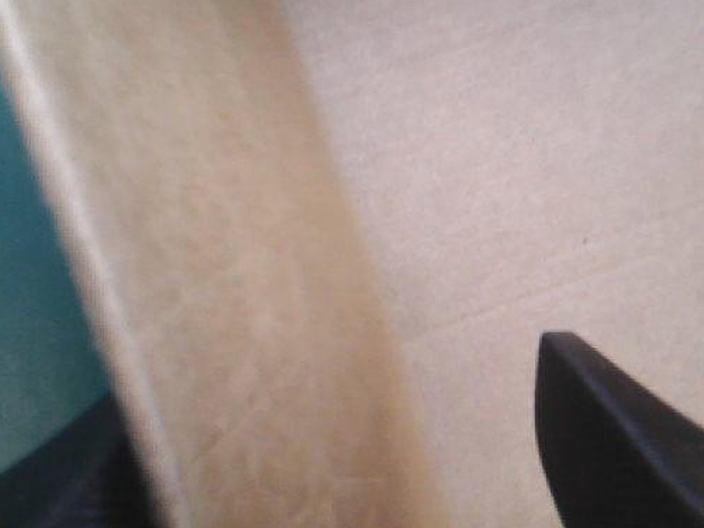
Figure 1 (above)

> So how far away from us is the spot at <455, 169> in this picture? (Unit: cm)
Roughly 18.8 cm.
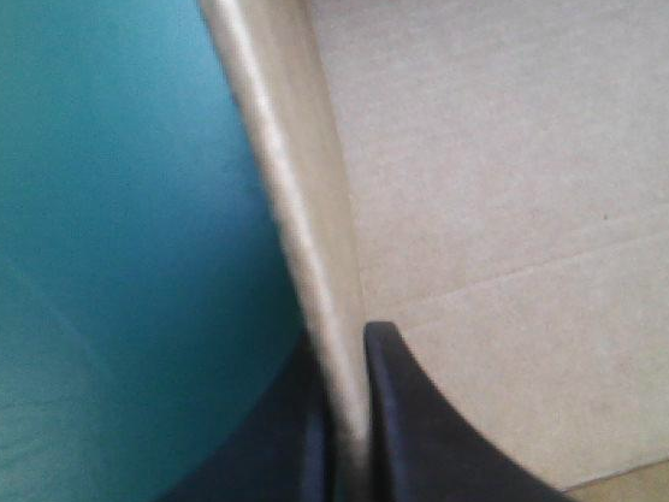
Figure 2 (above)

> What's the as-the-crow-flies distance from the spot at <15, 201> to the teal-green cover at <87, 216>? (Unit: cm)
I'd say 2.4 cm.
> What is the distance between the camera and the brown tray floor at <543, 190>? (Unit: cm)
That's 18.7 cm.
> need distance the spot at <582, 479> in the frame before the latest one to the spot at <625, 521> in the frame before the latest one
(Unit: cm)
Roughly 1.5 cm in a straight line.
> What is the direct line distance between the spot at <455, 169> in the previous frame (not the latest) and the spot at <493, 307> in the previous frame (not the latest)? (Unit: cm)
I'd say 4.0 cm.
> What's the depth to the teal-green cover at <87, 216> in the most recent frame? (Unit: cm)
It's about 20.5 cm away.
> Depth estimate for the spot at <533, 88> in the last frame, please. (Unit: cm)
Depth: 18.6 cm.
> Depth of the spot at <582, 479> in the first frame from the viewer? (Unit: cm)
The depth is 10.2 cm.
